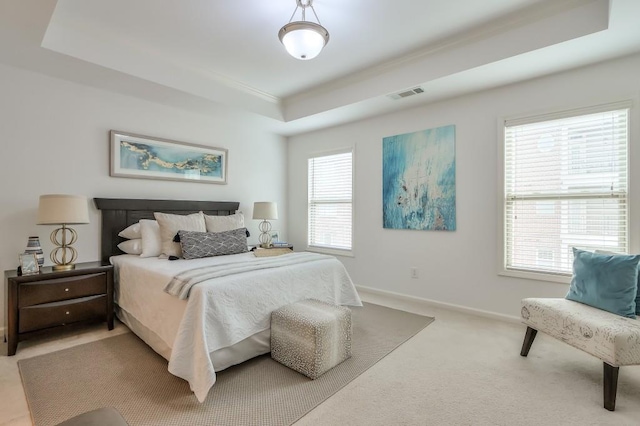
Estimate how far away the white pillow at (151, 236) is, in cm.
327.6
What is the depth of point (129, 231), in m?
3.36
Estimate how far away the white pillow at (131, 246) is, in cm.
329.0
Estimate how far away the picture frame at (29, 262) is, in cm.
255.5
